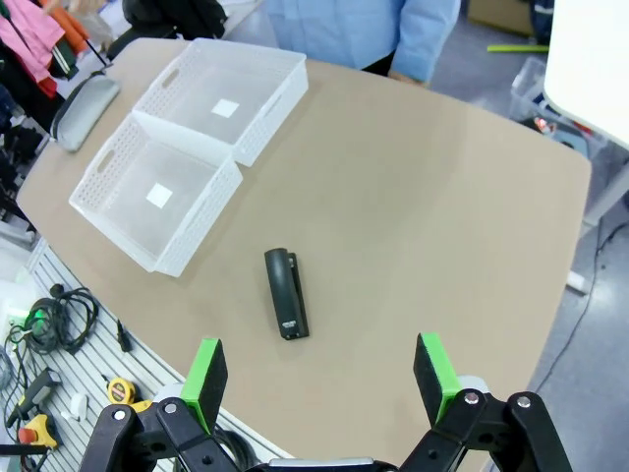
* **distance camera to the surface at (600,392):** 100.4cm
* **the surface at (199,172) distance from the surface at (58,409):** 67.8cm
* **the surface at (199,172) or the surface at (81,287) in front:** the surface at (199,172)
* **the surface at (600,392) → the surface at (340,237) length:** 136.2cm
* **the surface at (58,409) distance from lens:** 63.7cm
